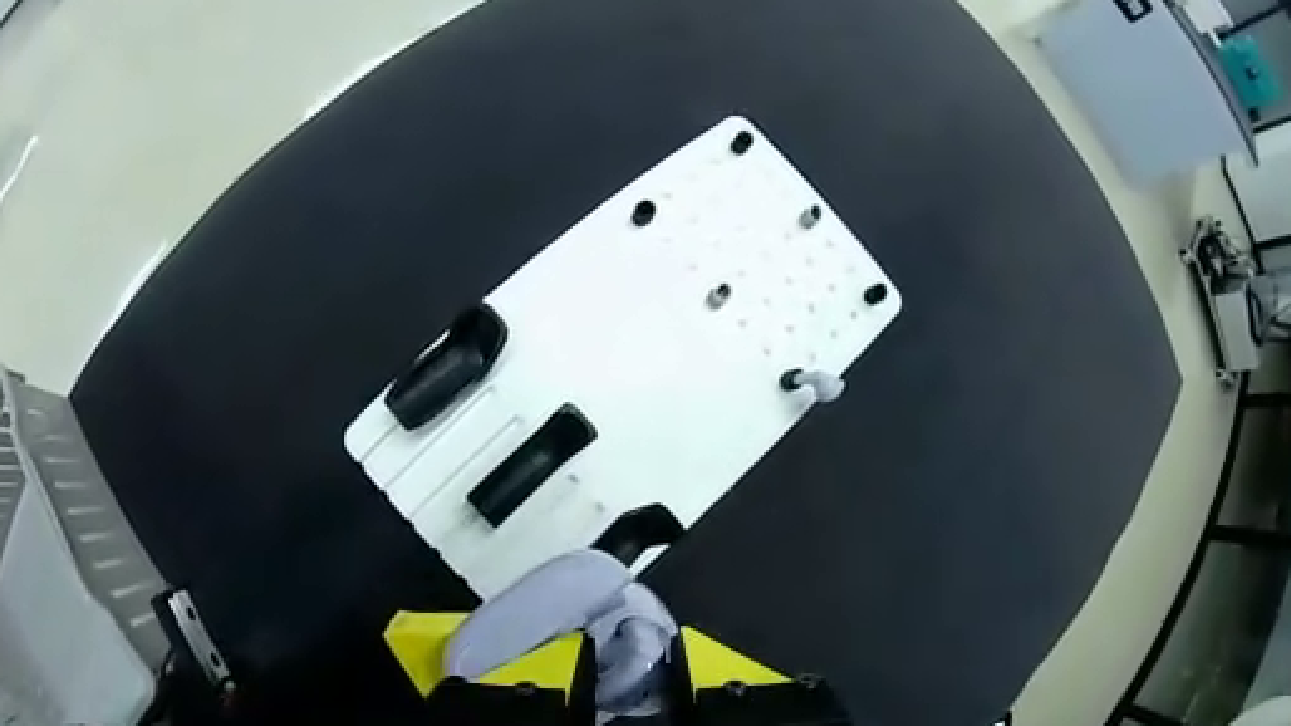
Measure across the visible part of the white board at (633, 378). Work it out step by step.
Actual size ≈ 15.8 cm
Edges: (528, 263), (732, 486)
Size in pixels = √((732 - 528)² + (486 - 263)²) = 302 px
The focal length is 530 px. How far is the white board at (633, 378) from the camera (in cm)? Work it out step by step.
Depth = focal length · actual size / size in pixels = 530 · 15.8 / 302 = 27.7 cm
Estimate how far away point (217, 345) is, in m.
0.231
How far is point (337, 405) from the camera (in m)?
0.246
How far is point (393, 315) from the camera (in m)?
0.251
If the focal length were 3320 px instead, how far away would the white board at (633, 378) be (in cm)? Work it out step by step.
Depth = focal length · actual size / size in pixels = 3320 · 15.8 / 302 = 173.7 cm
